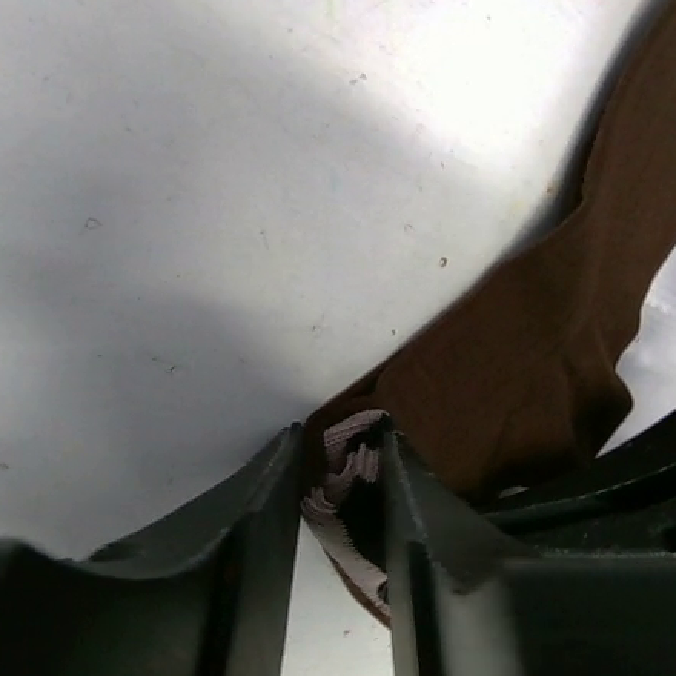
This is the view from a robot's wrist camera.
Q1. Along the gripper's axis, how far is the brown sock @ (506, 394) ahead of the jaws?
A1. 3.4 centimeters.

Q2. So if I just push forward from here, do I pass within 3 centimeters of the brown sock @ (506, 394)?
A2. No.

